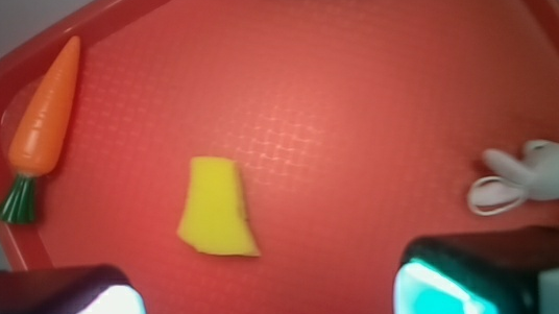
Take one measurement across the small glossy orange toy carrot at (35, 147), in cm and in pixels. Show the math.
True span ~ 12.7 cm
Edges: (6, 221), (79, 40)
Span in pixels = sqrt((79 - 6)**2 + (221 - 40)**2) = 195 px
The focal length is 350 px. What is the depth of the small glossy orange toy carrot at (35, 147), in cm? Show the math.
Distance from the camera = focal length * true span / span in pixels = 350 * 12.7 / 195 = 22.8 cm
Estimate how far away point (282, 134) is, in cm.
22.9
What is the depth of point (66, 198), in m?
0.225
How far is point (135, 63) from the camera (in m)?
0.234
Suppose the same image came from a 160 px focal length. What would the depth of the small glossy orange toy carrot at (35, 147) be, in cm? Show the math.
Distance from the camera = focal length * true span / span in pixels = 160 * 12.7 / 195 = 10.4 cm
